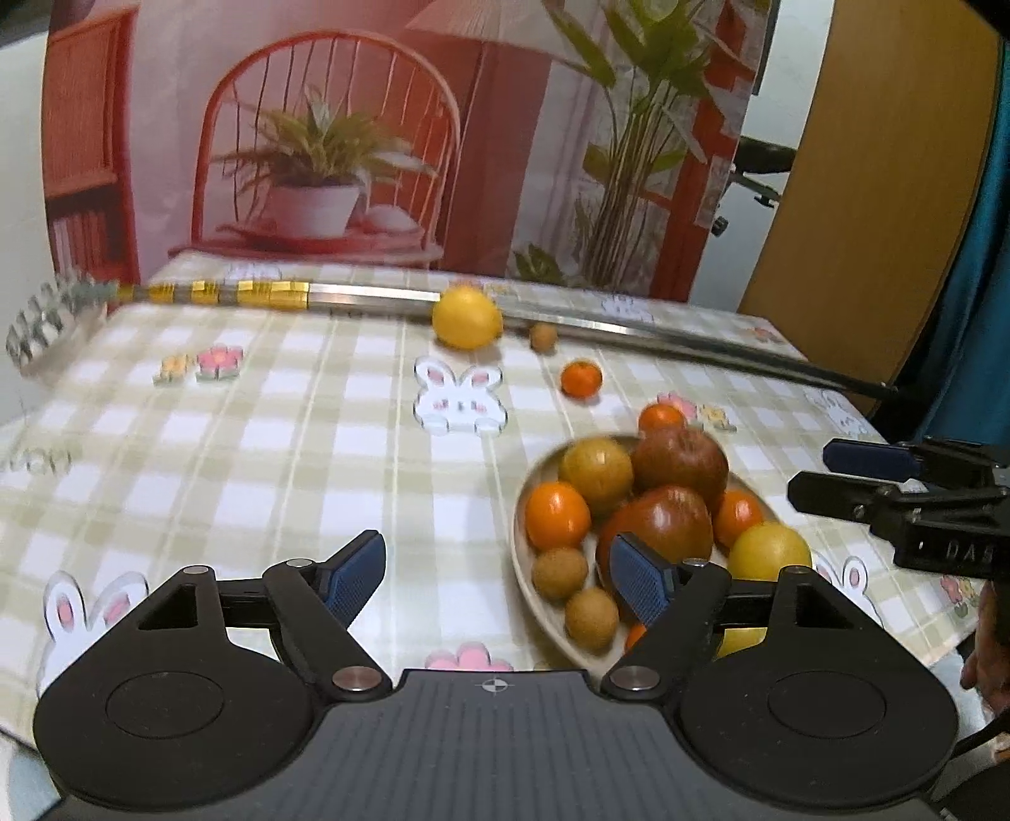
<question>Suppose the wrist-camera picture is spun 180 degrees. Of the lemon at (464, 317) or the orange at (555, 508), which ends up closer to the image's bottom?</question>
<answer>the lemon</answer>
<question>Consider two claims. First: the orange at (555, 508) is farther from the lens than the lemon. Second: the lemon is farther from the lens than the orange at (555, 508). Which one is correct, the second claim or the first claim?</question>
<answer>the second claim</answer>
